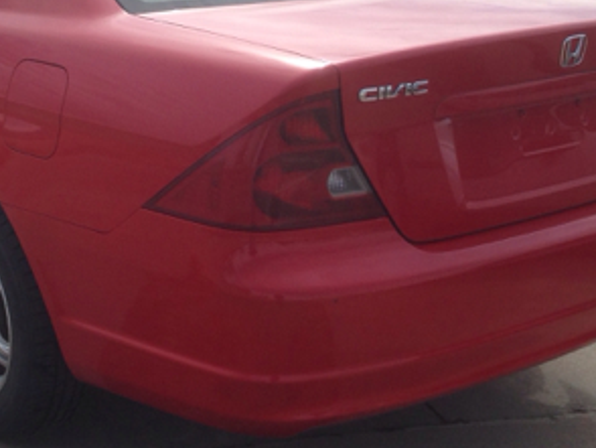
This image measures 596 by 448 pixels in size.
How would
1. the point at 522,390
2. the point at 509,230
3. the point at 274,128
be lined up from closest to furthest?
the point at 274,128, the point at 509,230, the point at 522,390

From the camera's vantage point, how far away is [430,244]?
8.23 ft

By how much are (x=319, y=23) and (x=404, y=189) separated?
434 mm

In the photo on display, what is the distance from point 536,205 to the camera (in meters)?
2.72

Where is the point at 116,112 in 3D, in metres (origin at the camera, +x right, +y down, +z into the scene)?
(-0.37, -0.23, 2.44)

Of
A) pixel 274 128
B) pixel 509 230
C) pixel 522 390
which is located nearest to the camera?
pixel 274 128

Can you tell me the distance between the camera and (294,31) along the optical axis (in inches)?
99.3

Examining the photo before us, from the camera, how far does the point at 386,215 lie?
95.9 inches

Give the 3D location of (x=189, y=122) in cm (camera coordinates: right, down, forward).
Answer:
(-21, -20, 232)

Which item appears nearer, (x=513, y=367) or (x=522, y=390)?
(x=513, y=367)

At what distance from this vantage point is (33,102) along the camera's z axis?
263 cm

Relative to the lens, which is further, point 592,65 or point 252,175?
point 592,65

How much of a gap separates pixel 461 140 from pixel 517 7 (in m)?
0.51

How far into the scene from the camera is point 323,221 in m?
2.36

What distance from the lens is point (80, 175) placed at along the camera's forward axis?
251 centimetres

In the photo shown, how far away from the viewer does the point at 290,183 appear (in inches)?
90.9

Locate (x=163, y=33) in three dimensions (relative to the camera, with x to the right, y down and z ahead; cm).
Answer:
(-28, -40, 251)

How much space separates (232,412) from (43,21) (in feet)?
3.31

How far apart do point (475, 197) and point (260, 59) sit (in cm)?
58

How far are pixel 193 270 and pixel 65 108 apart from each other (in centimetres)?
50

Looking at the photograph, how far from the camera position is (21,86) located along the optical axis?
267 centimetres

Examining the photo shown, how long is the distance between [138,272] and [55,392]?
60 cm
